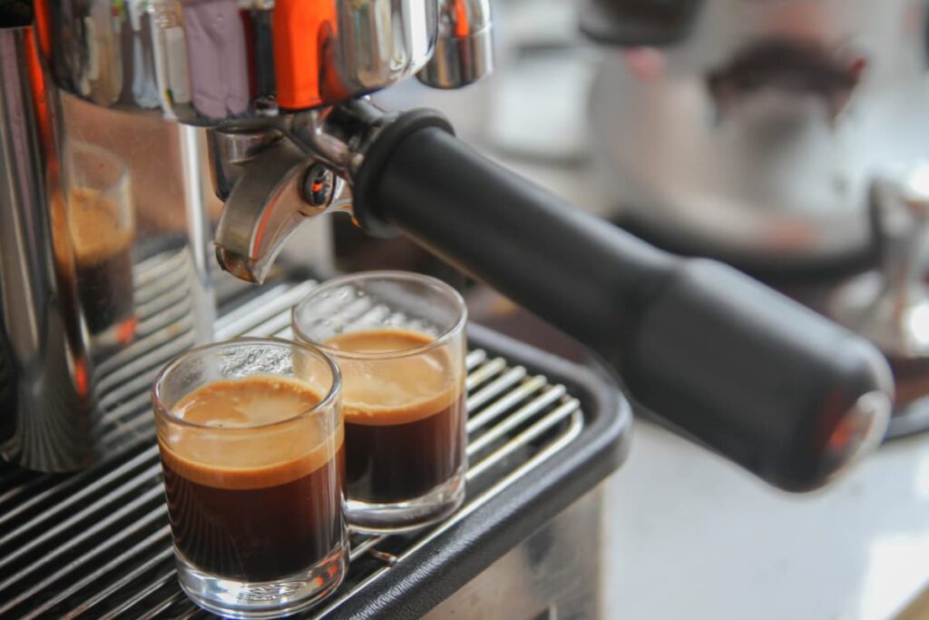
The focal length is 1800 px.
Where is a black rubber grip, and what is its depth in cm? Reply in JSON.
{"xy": [645, 312], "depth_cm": 38.7}
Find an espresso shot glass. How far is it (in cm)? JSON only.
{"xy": [395, 392], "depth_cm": 48.0}
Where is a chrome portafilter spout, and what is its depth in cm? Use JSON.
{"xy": [285, 180], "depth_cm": 42.4}
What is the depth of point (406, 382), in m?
0.481
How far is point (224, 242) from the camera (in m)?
0.422
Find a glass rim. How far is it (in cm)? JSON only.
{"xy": [235, 342], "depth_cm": 47.5}
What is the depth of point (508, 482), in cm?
49.9
